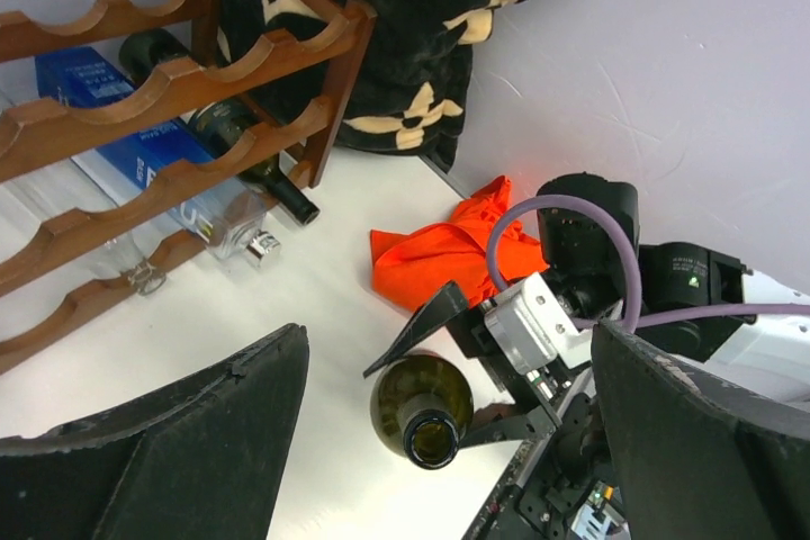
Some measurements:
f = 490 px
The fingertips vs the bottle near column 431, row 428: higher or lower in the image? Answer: In the image, the fingertips appear higher than the bottle near column 431, row 428.
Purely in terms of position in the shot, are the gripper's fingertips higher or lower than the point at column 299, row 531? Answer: The gripper's fingertips are higher in the shot.
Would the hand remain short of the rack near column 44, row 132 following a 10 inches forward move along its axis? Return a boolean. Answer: false
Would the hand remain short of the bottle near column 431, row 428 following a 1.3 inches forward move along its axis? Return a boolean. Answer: false
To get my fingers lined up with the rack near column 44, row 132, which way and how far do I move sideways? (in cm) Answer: Best guess: 24.2 centimeters left.
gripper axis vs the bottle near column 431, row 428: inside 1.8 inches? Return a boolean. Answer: false
